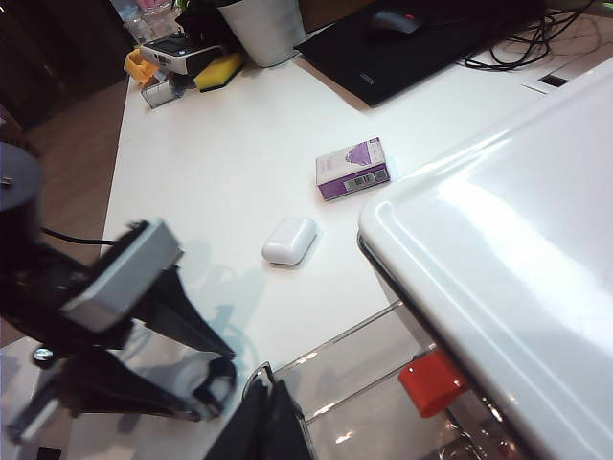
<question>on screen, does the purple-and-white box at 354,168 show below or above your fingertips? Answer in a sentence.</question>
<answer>The purple-and-white box at 354,168 appears above the fingertips in the image.</answer>
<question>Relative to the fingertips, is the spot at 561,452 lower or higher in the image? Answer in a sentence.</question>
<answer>In the image, the spot at 561,452 appears lower than the fingertips.</answer>
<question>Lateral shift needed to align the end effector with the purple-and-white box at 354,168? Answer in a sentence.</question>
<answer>Lining my fingers up with the purple-and-white box at 354,168 takes a sideways move of 46 mm right.</answer>
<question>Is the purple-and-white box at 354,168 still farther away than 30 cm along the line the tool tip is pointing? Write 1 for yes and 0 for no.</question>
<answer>1</answer>
